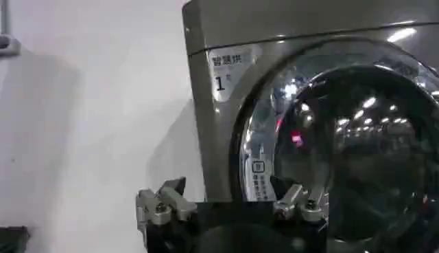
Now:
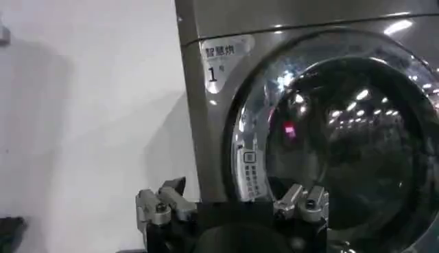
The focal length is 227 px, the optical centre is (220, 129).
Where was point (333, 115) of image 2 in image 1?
[340, 123]
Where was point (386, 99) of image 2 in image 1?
[394, 107]
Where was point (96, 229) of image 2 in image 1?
[100, 239]
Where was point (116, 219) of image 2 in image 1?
[121, 229]
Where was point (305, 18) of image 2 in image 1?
[311, 27]
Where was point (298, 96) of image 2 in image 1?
[304, 105]
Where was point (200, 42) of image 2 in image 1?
[207, 52]
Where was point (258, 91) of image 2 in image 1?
[265, 100]
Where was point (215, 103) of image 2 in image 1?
[223, 112]
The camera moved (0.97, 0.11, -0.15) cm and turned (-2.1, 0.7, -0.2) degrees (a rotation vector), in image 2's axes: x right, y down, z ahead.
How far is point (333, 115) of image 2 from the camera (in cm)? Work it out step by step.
In image 1: (340, 123)
Lens distortion: small
With the camera's turn undone = (340, 123) rotated by (2.1, -0.7, 0.2) degrees = (337, 115)
Shift in x = 337 - 333 = 4 px, too small to triangulate
Depth by eye ~ 56.6 cm
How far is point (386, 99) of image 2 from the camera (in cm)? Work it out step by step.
In image 1: (394, 107)
Lens distortion: small
With the camera's turn undone = (394, 107) rotated by (2.1, -0.7, 0.2) degrees = (390, 99)
Shift in x = 390 - 386 = 4 px, too small to triangulate
Depth by eye ~ 54.5 cm
